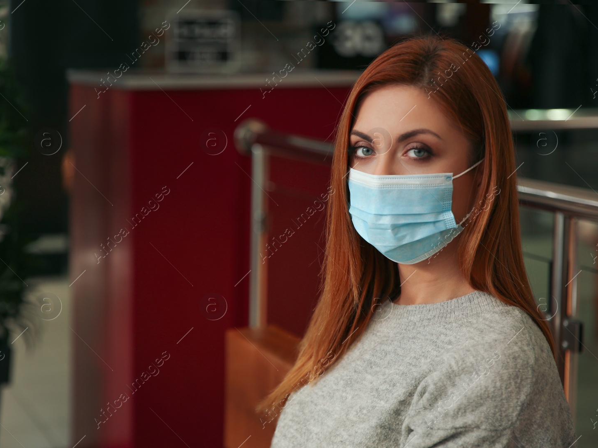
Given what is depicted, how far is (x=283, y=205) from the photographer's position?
2429 millimetres

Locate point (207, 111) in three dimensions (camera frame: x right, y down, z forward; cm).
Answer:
(-32, -40, 255)

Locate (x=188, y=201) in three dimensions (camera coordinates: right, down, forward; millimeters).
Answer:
(-390, -79, 2559)

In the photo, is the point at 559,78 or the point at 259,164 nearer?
the point at 259,164

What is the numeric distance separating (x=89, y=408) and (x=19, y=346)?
172 cm

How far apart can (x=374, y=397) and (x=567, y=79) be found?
6.51m

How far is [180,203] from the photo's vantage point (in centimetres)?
255

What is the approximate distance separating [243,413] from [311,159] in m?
0.85

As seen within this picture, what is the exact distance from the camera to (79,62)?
16.1 feet

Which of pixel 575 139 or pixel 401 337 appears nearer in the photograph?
pixel 401 337

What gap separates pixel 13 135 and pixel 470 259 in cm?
224

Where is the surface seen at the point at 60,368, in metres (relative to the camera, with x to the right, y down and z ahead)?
(-1.36, 0.83, 4.12)

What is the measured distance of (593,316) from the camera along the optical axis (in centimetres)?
336

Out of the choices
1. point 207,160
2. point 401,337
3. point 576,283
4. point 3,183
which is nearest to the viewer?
point 401,337

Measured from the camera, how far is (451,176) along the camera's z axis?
3.61ft

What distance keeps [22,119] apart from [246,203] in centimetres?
100

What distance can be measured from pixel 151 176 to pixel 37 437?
5.19ft

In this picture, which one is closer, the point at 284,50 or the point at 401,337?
the point at 401,337

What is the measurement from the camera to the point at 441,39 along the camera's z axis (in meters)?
1.16

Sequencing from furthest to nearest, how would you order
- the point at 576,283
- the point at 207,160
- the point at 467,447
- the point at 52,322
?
1. the point at 52,322
2. the point at 207,160
3. the point at 576,283
4. the point at 467,447

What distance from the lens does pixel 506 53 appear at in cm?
653

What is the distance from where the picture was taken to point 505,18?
6410 mm

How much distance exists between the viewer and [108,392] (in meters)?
2.81
